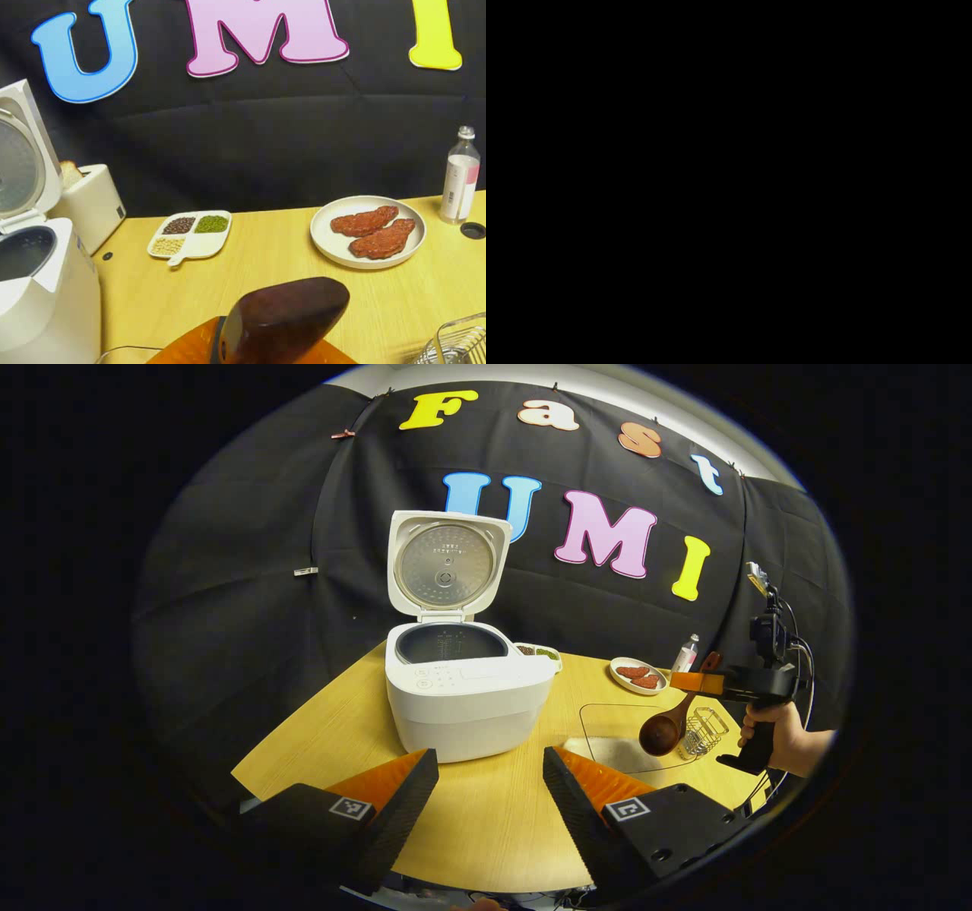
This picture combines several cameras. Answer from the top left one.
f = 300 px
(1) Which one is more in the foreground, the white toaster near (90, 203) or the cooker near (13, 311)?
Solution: cooker
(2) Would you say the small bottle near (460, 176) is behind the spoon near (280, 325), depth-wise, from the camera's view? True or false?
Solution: true
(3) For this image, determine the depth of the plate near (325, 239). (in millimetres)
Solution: 469
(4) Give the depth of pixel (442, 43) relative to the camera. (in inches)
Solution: 20.1
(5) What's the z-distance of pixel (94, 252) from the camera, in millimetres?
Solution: 552
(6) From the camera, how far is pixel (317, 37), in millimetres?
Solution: 546
